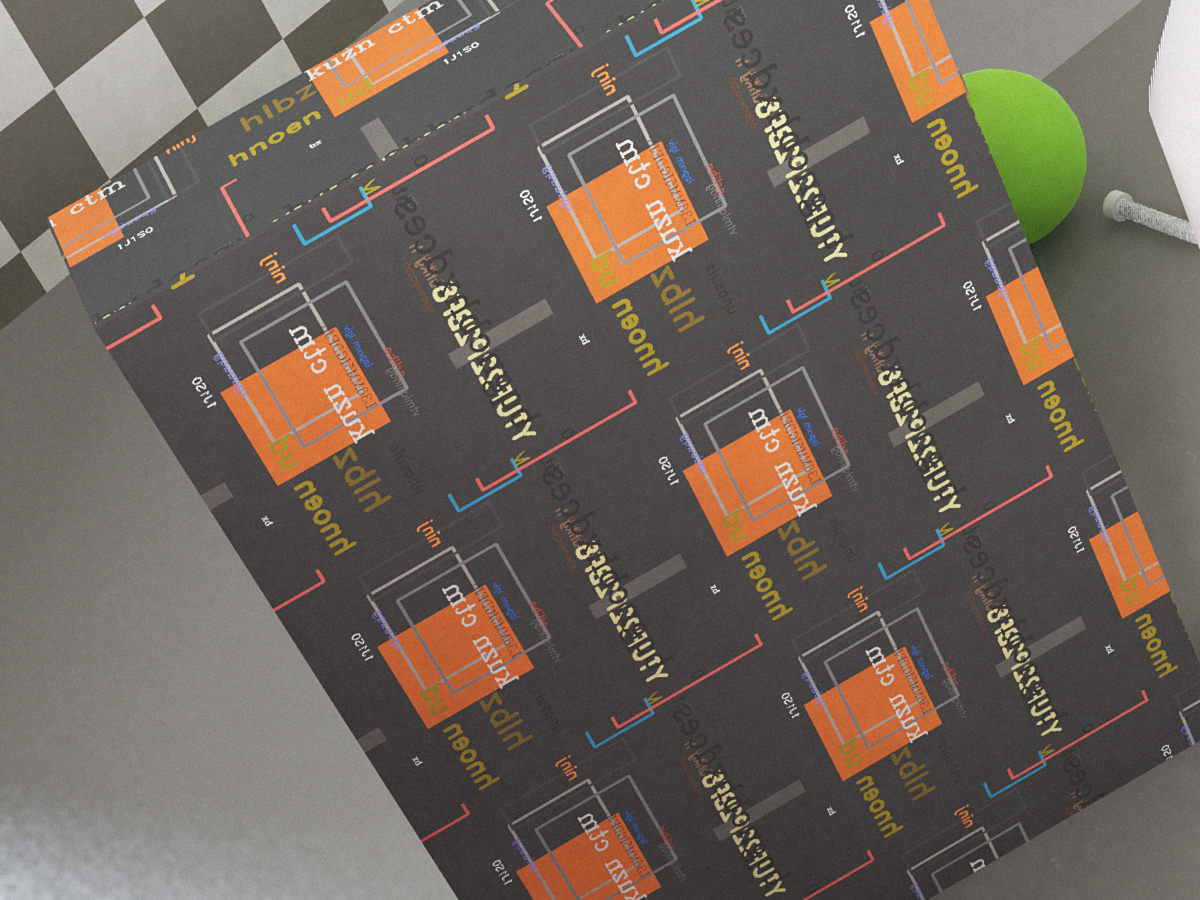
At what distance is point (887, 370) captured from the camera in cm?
82.6

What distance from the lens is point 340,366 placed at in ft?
2.540

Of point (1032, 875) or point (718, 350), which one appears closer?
point (718, 350)

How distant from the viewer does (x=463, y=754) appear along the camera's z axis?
33.17 inches

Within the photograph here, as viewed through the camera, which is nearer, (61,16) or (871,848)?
(871,848)

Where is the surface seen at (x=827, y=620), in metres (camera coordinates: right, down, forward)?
(0.057, 0.043, 0.859)

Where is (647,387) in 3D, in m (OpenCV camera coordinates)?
(0.011, -0.015, 0.805)

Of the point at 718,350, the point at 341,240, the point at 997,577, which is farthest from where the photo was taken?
the point at 997,577

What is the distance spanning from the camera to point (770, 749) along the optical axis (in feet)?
2.869

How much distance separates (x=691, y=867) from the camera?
88.6cm

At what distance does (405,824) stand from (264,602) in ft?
0.440

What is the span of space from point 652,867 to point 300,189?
0.726 feet

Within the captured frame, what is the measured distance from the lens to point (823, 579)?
0.852 meters

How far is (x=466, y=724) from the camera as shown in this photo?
0.838m

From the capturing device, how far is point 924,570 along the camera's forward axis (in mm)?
861

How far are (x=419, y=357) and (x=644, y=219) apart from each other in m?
0.060

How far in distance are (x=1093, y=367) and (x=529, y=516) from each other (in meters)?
0.297

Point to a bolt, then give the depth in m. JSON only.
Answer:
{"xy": [1146, 216], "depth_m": 1.087}
